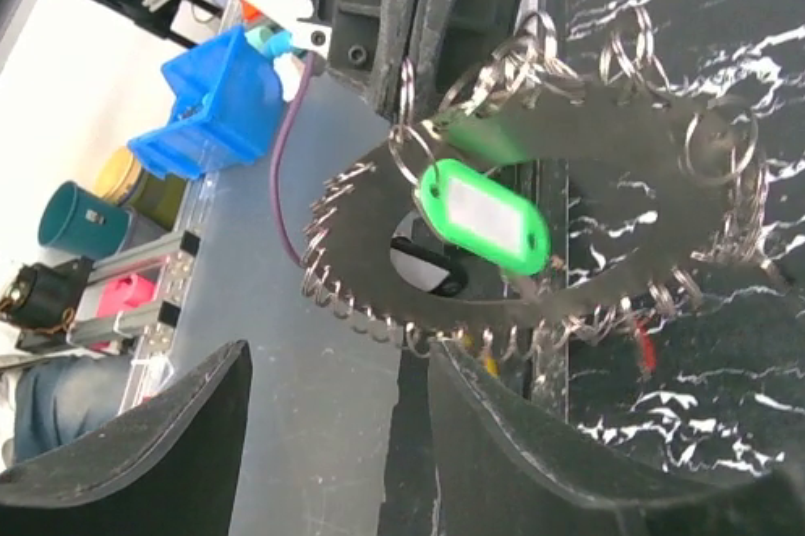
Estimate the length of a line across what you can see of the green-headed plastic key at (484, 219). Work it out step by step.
Physical span ≈ 1.7 cm
Edges: (468, 250), (502, 187)
Span in pixels = sqrt((502 - 468)^2 + (250 - 187)^2) = 72 px
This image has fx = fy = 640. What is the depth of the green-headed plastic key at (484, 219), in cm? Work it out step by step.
Distance = focal length * physical span / span in pixels = 640 * 1.7 / 72 = 15.1 cm
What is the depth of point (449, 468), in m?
0.124
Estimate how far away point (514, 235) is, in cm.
14.2
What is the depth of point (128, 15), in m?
1.686
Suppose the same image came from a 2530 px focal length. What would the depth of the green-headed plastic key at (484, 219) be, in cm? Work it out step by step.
Distance = focal length * physical span / span in pixels = 2530 * 1.7 / 72 = 59.7 cm
